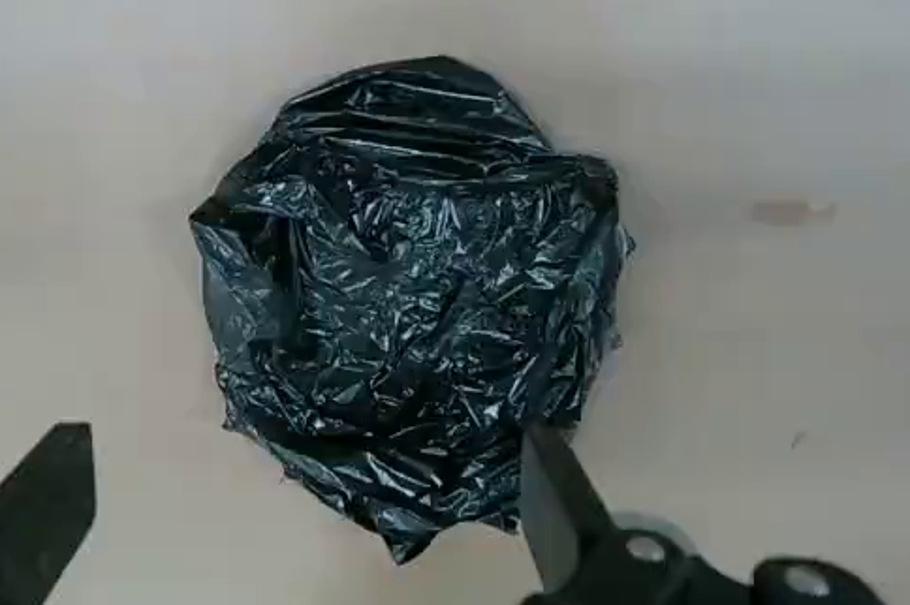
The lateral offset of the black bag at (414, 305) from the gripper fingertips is 5.3 cm to the right.
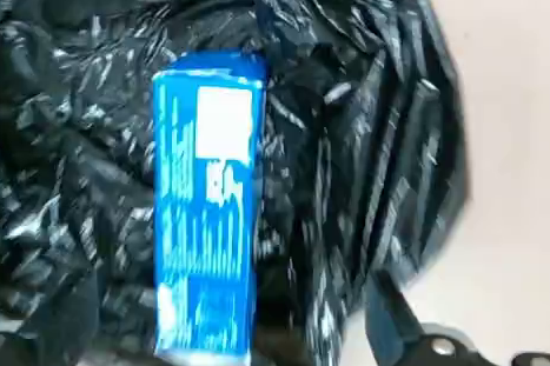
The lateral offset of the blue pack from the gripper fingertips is 1.8 cm to the left.
